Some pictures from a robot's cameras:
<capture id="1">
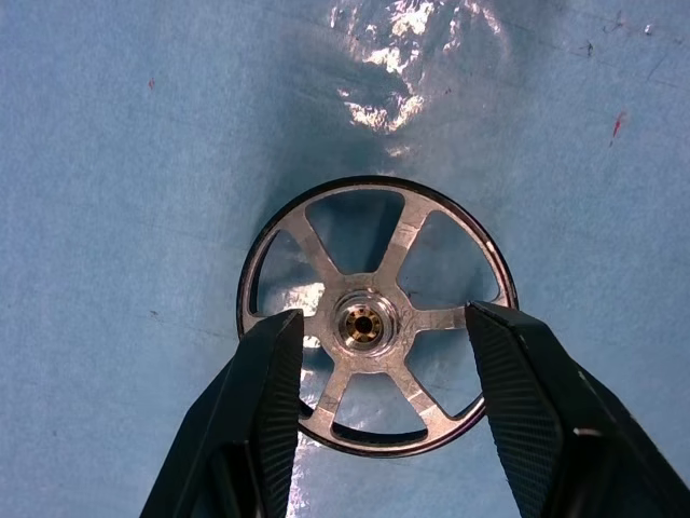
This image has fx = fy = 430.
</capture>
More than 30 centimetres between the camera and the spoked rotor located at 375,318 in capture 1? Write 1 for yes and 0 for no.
0

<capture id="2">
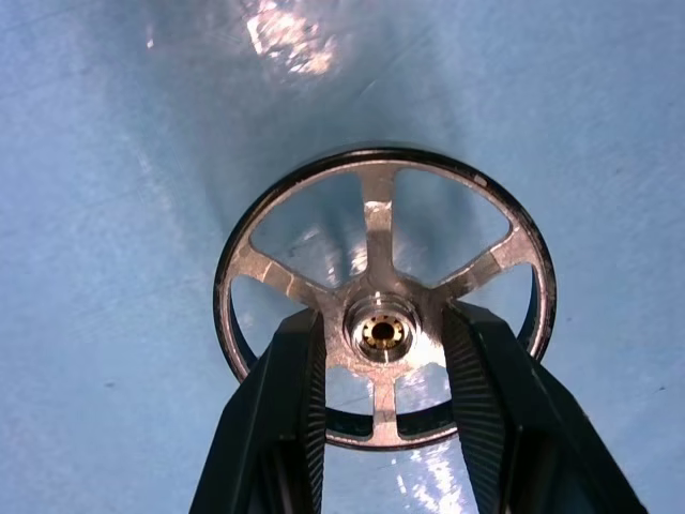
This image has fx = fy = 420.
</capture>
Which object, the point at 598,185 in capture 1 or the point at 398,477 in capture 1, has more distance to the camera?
the point at 398,477 in capture 1

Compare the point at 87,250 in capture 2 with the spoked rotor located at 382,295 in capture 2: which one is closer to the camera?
the spoked rotor located at 382,295 in capture 2

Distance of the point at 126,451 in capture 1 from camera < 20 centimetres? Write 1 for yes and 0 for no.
1

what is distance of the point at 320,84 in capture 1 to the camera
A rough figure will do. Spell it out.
thirteen centimetres

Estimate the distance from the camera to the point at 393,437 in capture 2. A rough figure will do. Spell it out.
ten centimetres

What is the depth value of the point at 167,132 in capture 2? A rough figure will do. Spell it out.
twelve centimetres

